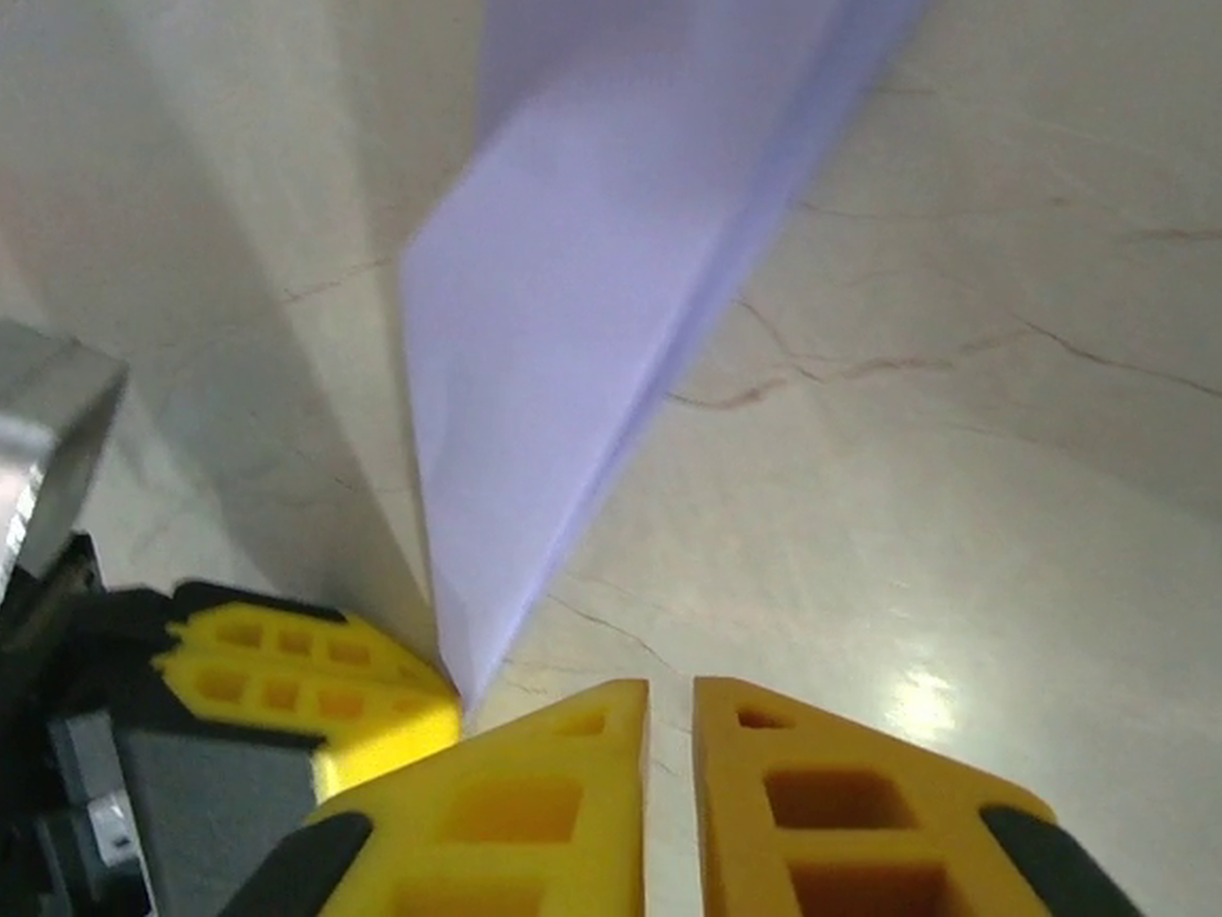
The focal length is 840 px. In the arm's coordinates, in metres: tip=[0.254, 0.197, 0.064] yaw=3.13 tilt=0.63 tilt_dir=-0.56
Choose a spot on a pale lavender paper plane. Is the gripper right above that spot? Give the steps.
Pale lavender paper plane: at (677, 58)
Going straight down, the gripper lands at: (840, 579)
Offset right in the picture ≈ -0.027 m
Offset up in the picture ≈ 0.086 m
Picture right, in the arm's axes = (cos(yaw), sin(yaw)) = (cos(3.13), sin(3.13)) = (-1.000, 0.012)
Picture up, in the arm's axes = (-sin(yaw), cos(yaw)) = (-0.012, -1.000)
Move = offset right * picture right + offset up * picture up = -0.027 * (-1.000, 0.012) + 0.086 * (-0.012, -1.000) = (0.026, -0.086) m
New position = tip + move = (0.254, 0.197) + (0.026, -0.086) = (0.280, 0.111) m
Distance to move = sqrt(0.026^2 + (-0.086)^2) = 0.090 m
Lined up (within 0.02 m)? 0.090 >= 0.02, so no
